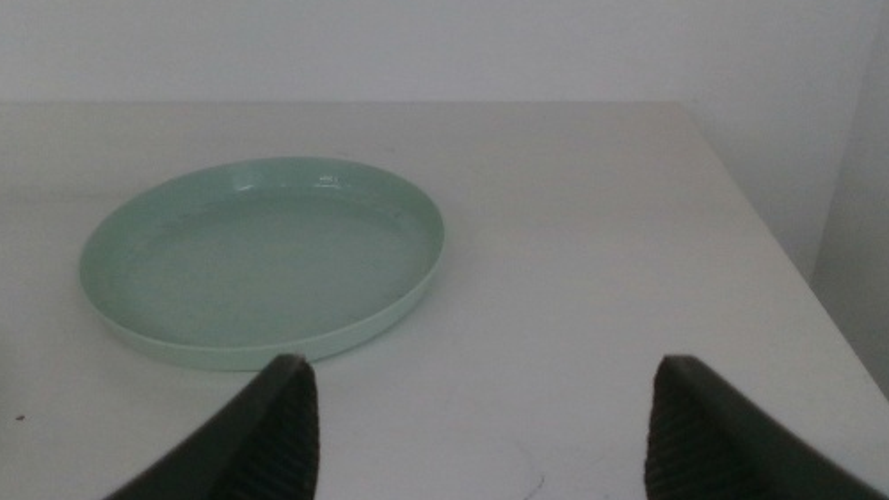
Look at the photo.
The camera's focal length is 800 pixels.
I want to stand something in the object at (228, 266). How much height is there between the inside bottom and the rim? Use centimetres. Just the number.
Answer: 1.7
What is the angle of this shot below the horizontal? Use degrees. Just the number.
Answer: 33
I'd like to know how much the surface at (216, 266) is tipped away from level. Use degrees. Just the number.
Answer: 1
